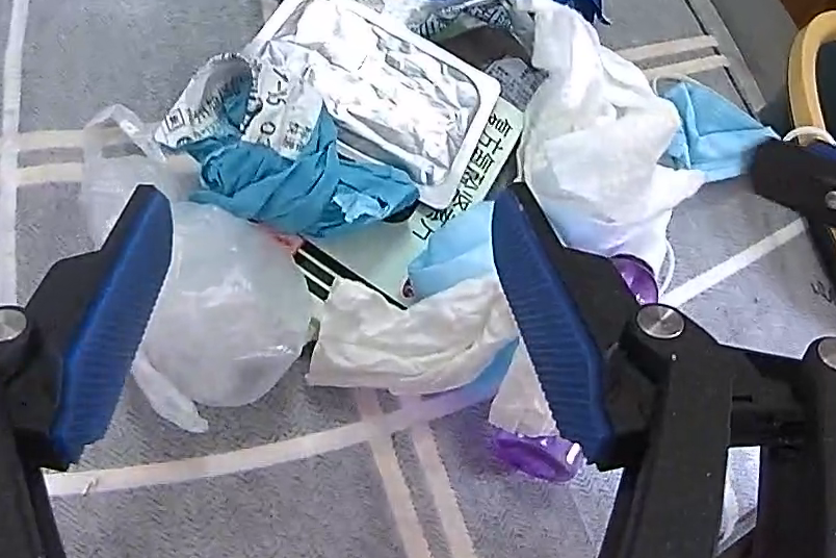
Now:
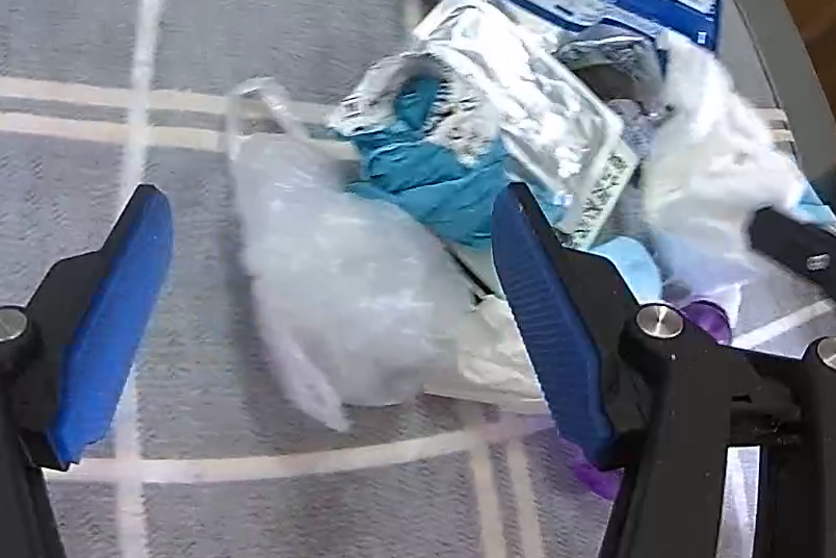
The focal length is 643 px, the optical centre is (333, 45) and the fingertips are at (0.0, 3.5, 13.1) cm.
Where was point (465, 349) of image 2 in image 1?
[332, 336]
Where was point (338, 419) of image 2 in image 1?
[197, 421]
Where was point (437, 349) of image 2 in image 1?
[279, 342]
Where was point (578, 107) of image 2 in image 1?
[442, 77]
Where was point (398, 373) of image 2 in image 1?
[255, 370]
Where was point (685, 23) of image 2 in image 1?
out of view
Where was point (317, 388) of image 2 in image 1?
[166, 394]
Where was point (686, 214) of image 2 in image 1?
[572, 168]
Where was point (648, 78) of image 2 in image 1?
[523, 33]
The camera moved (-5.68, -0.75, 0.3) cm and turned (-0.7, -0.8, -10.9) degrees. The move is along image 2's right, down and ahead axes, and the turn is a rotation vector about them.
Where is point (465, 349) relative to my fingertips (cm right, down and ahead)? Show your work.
Same point in image 1: (332, 336)
Lens distortion: too large to triangulate
Estimated depth ≈ 17.6 cm
Right of the camera ≈ 4.0 cm
Down from the camera ≈ 9.2 cm
Offset = (right, down, depth) − fingertips = (4.0, 9.2, 17.6) − (0.0, 3.5, 13.1) = (4.0, 5.7, 4.5) cm
Is that point where the fingertips would close? no
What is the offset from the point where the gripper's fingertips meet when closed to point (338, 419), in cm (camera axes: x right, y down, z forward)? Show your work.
Same point in image 1: (197, 421)
Lens distortion: too large to triangulate
Estimated depth ≈ 15.4 cm
Right of the camera ≈ 0.1 cm
Down from the camera ≈ 10.2 cm
Offset = (right, down, depth) − fingertips = (0.1, 10.2, 15.4) − (0.0, 3.5, 13.1) = (0.1, 6.7, 2.3) cm
Is that point where the fingertips would close? no
